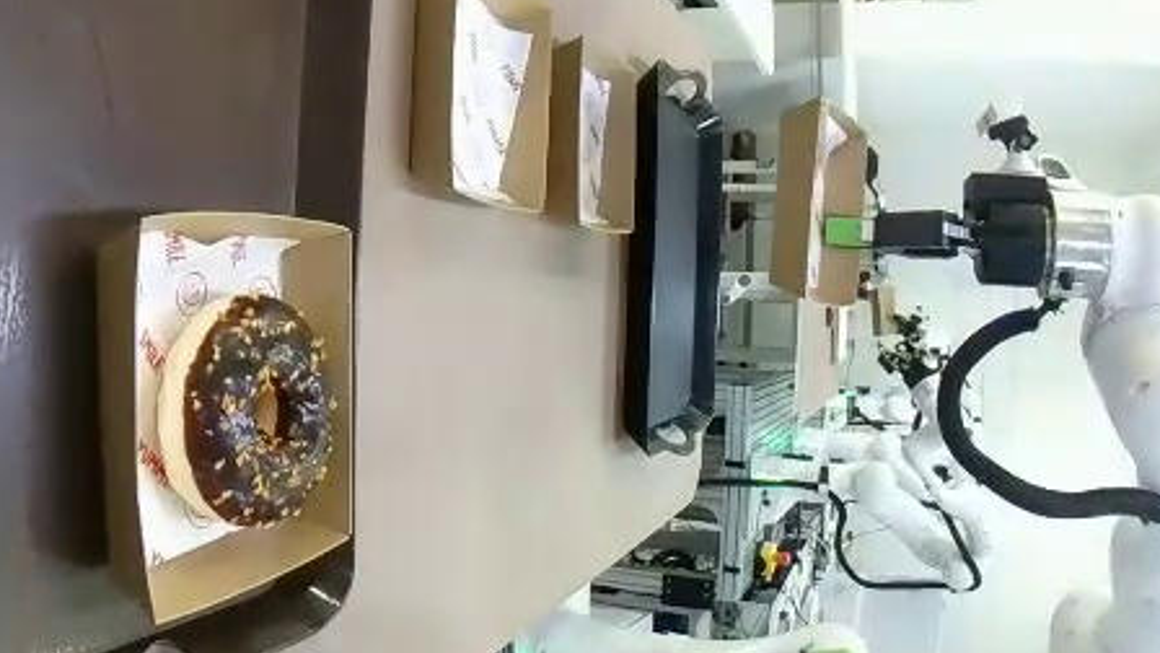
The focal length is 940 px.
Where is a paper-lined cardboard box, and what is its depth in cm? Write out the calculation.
Position in the image: (822, 143)
Endpoints: (816, 302), (831, 108)
Size in the image = √((831 − 816)² + (302 − 108)²) = 195 px
Real size ≈ 13.7 cm
Depth = focal length × real size / size in the image = 940 × 13.7 / 195 = 66.0 cm
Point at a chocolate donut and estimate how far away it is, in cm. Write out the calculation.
Position in the image: (247, 405)
Endpoints: (245, 296), (245, 524)
Size in the image = 524 − 296 = 228 px
Real size ≈ 8.9 cm
Depth = focal length × real size / size in the image = 940 × 8.9 / 228 = 36.7 cm
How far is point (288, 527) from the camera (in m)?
0.41
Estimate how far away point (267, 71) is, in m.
0.39
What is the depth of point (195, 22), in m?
0.35
